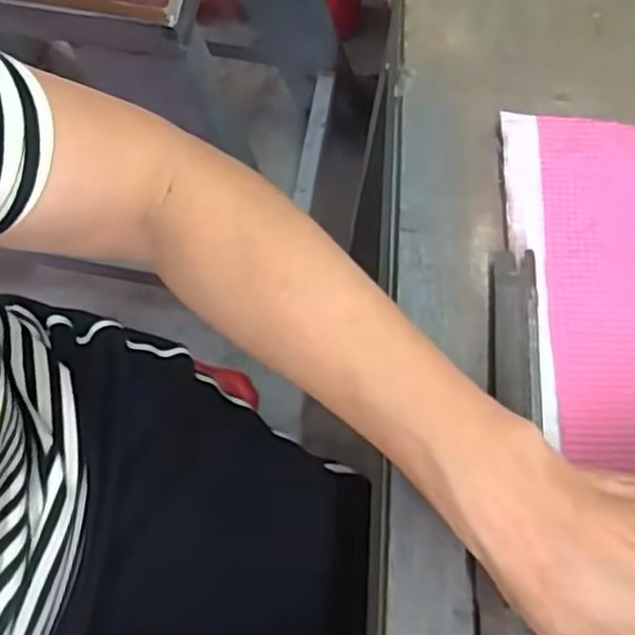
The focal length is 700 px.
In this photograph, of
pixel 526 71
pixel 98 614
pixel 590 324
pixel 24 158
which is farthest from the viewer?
pixel 98 614

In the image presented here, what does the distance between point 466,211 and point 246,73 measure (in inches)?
34.41

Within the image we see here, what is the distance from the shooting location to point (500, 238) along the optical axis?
0.40 metres

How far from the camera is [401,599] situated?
0.35 meters

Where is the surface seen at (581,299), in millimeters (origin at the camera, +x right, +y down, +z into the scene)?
(136, -13, 379)

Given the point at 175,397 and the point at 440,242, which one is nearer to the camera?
the point at 440,242

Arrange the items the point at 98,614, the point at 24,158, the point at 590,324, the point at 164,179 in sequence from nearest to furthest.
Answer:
the point at 24,158
the point at 164,179
the point at 590,324
the point at 98,614

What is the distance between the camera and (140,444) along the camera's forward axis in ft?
1.83

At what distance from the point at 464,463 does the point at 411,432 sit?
0.072 feet

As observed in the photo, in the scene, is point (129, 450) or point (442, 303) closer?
point (442, 303)

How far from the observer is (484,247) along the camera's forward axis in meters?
0.40

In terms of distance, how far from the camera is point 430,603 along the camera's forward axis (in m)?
0.36

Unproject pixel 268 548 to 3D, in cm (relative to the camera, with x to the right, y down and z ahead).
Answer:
(-4.0, 17.0, 58.9)

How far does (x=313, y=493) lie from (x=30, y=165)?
1.351ft

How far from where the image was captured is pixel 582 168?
1.295 ft

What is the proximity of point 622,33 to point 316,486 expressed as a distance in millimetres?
406

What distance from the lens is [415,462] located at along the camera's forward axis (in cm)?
29.6

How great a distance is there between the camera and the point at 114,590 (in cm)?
54.5

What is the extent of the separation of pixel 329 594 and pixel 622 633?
1.128 feet

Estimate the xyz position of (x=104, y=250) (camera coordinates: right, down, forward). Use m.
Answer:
(-0.101, -0.033, 0.327)

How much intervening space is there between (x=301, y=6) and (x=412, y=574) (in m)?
0.75

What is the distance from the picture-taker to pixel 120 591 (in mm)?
547

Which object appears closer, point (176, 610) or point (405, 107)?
point (405, 107)
